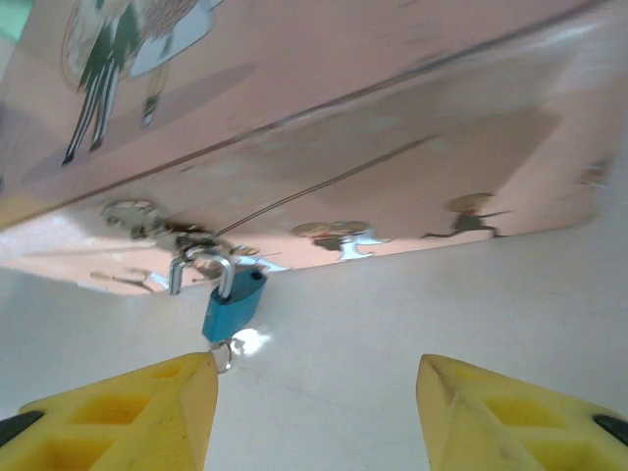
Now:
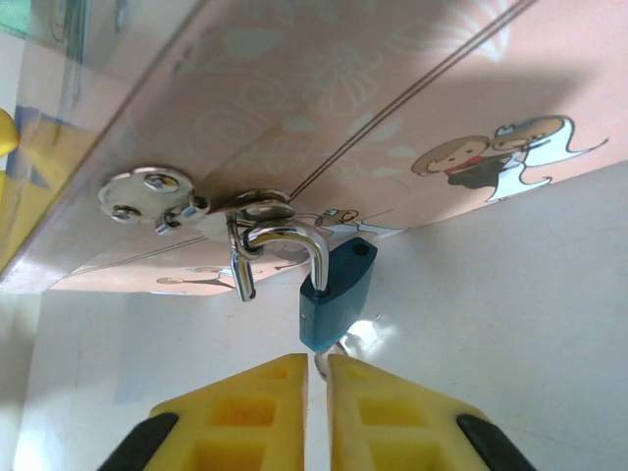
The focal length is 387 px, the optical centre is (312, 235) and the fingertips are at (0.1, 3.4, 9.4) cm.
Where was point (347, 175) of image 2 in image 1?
[254, 228]
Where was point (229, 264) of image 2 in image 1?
[164, 267]
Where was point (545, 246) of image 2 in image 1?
[367, 292]
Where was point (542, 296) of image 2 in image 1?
[359, 322]
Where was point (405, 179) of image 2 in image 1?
[288, 236]
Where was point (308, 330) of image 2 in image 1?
[210, 325]
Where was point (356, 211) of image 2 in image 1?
[257, 249]
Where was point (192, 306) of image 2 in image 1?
[107, 303]
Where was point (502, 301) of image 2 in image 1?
[337, 323]
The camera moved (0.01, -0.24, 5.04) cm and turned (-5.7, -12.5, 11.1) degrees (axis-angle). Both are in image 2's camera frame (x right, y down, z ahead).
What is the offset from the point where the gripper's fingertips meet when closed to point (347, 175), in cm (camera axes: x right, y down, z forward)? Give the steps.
Match in image 1: (254, 228)
Lens distortion: small
Corrected for the turn = (254, 228) rotated by (5.7, 12.5, -11.1) degrees = (334, 193)
Disparity in y = 193 - 175 = 18 px
Pixels from centre = 193 - 235 = -42 px
Depth = (focal length * move down - pixels from centre * move ahead) / disparity = (387 * (-0.24) - (-42) * 5.04) / 18 = (-92.88 - (-211.68)) / 18 = 118.8 / 18 = 6.6 cm
Right of the camera = (x - centre x) * depth / focal length = (347 - 312) * 6.6 / 387 = 0.6 cm
Down from the camera = (y - centre y) * depth / focal length = (175 - 235) * 6.6 / 387 = -1.0 cm
Offset = (right, down, depth) - fingertips = (0.6, -1.0, 6.6) - (0.1, 3.4, 9.4) = (0.5, -4.4, -2.8) cm
Between the fingers? no
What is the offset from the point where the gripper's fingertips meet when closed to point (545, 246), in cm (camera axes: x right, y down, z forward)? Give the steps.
Match in image 1: (367, 292)
Lens distortion: small
Corrected for the turn = (367, 292) rotated by (5.7, 12.5, -11.1) degrees = (463, 235)
Disparity in x = 463 - 545 = -82 px
Pixels from centre = 463 - 312 = 151 px
Depth = (focal length * move right - pixels from centre * move ahead) / disparity = (387 * 0.01 - 151 * 5.04) / (-82) = (3.87 - 761.04) / (-82) = -757.17 / (-82) = 9.2 cm
Right of the camera = (x - centre x) * depth / focal length = (545 - 312) * 9.2 / 387 = 5.5 cm
Down from the camera = (y - centre y) * depth / focal length = (246 - 235) * 9.2 / 387 = 0.3 cm
Offset = (right, down, depth) - fingertips = (5.5, 0.3, 9.2) - (0.1, 3.4, 9.4) = (5.4, -3.1, -0.2) cm
Between the fingers? no
